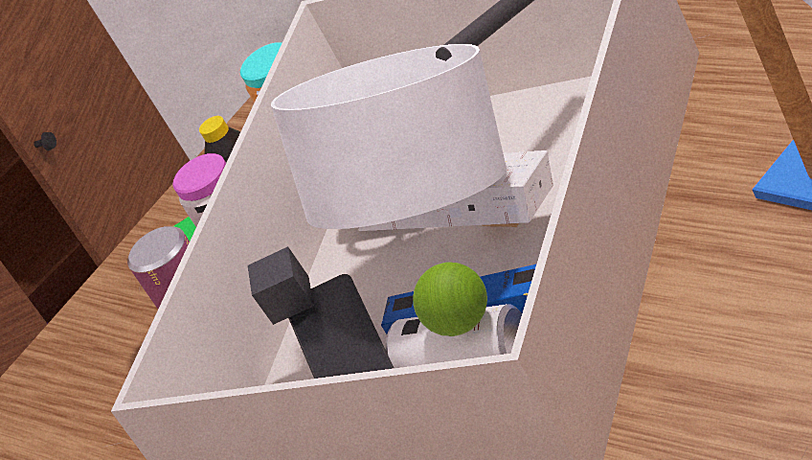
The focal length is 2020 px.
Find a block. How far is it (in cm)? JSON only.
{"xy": [280, 286], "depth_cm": 189.8}
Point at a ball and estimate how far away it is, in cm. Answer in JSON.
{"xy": [450, 299], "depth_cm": 178.6}
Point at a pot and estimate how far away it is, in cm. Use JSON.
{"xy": [395, 131], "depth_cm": 178.8}
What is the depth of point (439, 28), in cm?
217.4
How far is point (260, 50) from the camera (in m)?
2.208
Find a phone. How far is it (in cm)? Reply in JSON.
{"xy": [339, 332], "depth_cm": 189.5}
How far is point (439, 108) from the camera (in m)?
1.798
